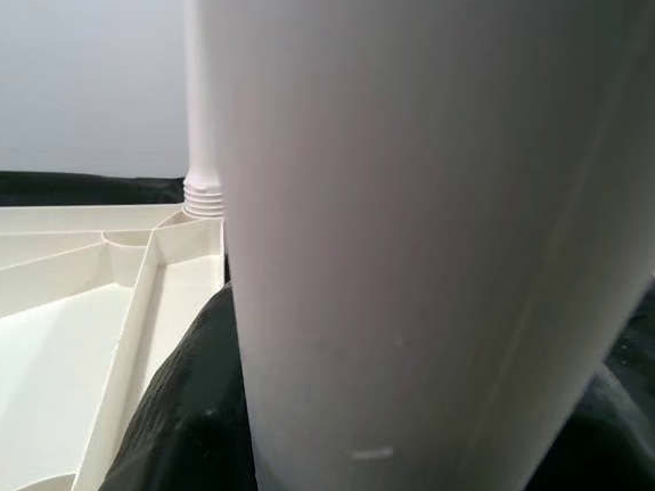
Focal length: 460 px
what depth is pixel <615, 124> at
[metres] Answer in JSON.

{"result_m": 0.042}

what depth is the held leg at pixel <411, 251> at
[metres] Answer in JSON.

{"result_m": 0.047}

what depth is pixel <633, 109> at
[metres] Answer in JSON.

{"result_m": 0.042}

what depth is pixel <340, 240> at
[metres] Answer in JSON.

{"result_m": 0.049}

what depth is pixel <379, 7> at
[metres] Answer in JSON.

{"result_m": 0.039}

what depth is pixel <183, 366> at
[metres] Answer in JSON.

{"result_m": 0.062}

